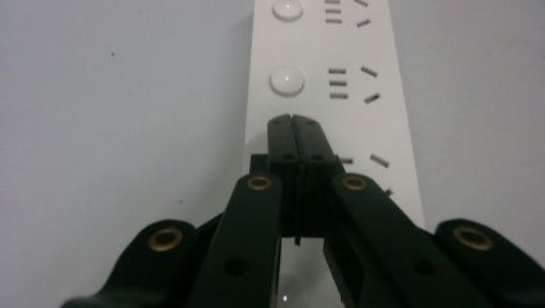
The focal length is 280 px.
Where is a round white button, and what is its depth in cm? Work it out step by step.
Pixel: (287, 77)
Opposite edges: (270, 81), (303, 81)
Span in pixels = 303 - 270 = 33 px
Actual span: about 1.5 cm
Depth = focal length * actual span / span in pixels = 280 * 1.5 / 33 = 12.7 cm
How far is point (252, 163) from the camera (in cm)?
9.2
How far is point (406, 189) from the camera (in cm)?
10.7
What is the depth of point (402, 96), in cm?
12.2
